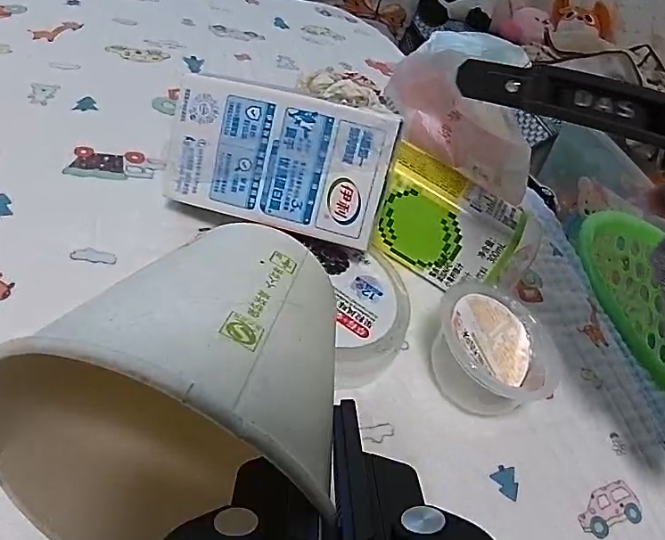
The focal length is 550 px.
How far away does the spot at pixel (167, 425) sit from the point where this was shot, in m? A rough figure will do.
0.12 metres

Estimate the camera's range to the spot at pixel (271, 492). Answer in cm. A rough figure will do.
9 centimetres

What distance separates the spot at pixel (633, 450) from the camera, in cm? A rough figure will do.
28 centimetres

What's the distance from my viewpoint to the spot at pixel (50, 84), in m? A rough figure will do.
0.32 metres

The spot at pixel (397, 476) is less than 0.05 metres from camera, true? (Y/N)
N

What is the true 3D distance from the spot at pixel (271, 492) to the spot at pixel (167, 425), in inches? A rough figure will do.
2 inches

